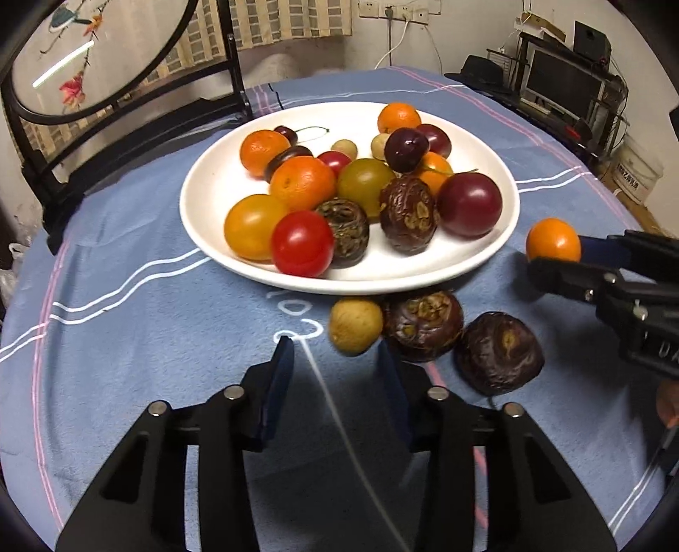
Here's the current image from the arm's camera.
If I drag the red tomato at pixel (302, 242) straight away from the dark cherry at pixel (406, 146), which way does it move in the image, right or left?
a: left
b: right
a
Would denying that the large orange at pixel (260, 146) is to the right of the dark cherry at pixel (406, 146) be a mistake?
a: yes
b: no
b
Going by the picture, should the white oval plate at pixel (217, 181) be shifted left or right to make it more off-centre?
a: left
b: right
a
In standard image coordinates, where y grows downward, which of the red tomato at pixel (302, 242) or the dark cherry at pixel (406, 146) has the smaller y value?
a: the dark cherry
b: the red tomato
a
Using a depth slice that isolates whichever of the red tomato at pixel (302, 242) and the large orange at pixel (260, 146) is nearer, would the slice contain the large orange at pixel (260, 146)?
a: no
b: yes
a
